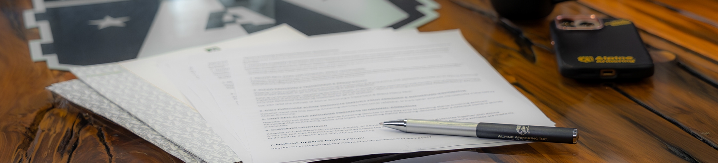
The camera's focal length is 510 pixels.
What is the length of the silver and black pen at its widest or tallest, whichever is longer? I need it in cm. around 13.7 cm
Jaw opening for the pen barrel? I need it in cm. around 1.0 cm
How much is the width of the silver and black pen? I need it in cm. around 1.0 cm
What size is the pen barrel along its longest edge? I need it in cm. around 6.9 cm
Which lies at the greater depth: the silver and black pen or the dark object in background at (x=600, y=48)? the dark object in background
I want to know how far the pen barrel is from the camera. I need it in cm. around 34.2 cm
